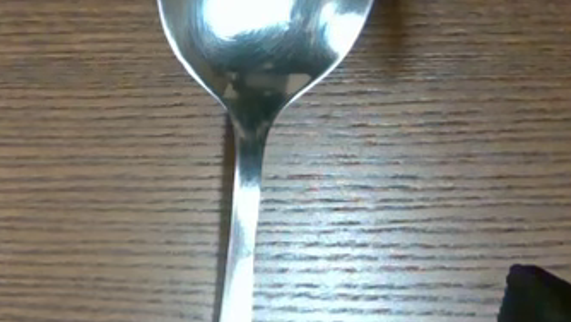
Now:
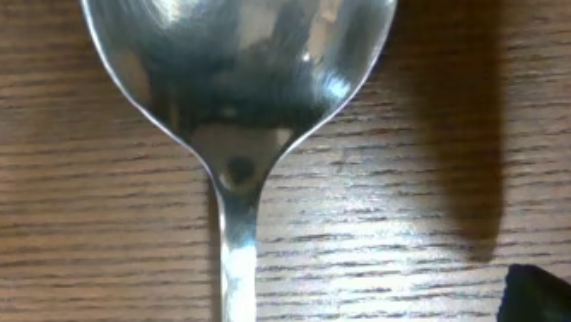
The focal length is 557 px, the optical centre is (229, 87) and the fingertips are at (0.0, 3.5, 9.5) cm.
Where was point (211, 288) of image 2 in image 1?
[220, 216]
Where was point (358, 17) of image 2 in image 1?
out of view
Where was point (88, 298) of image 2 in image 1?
[121, 221]
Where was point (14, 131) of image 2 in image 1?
[80, 78]
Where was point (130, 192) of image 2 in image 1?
[165, 133]
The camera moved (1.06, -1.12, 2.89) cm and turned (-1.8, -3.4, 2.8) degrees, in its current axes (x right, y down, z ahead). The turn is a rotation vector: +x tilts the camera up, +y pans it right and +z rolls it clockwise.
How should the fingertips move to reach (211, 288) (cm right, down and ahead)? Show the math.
In image 1: (220, 216)
Lens distortion: small
Without the rotation = (220, 216) rotated by (1.8, 3.4, -2.8) degrees = (259, 197)
Shift in y = 197 − 288 = -91 px
Pixels from centre = 197 − 87 = 110 px
Depth = (focal length × move down − pixels from centre × move ahead) / shift = (557 × (-1.12) − 110 × 2.89) / (-91) = (-623.84 − 317.9) / (-91) = -941.74 / (-91) = 10.3 cm
Right of the camera = (x − centre x) × depth / focal length = (211 − 229) × 10.3 / 557 = -0.3 cm
Down from the camera = (y − centre y) × depth / focal length = (288 − 87) × 10.3 / 557 = 3.7 cm
From the fingertips = (right, down, depth) − fingertips = (-0.3, 3.7, 10.3) − (0.0, 3.5, 9.5) = (-0.3, 0.2, 0.8) cm
Between the fingers? maybe
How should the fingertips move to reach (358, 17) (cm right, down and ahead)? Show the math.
In image 1: out of view, so can't triangulate
Estimated depth ≈ 7.6 cm
Right of the camera = (x − centre x) × depth / focal length = (358 − 229) × 7.6 / 557 = 1.8 cm
Down from the camera = (y − centre y) × depth / focal length = (17 − 87) × 7.6 / 557 = -1.0 cm
From the fingertips = (right, down, depth) − fingertips = (1.8, -1.0, 7.6) − (0.0, 3.5, 9.5) = (1.8, -4.5, -1.9) cm
Between the fingers? no
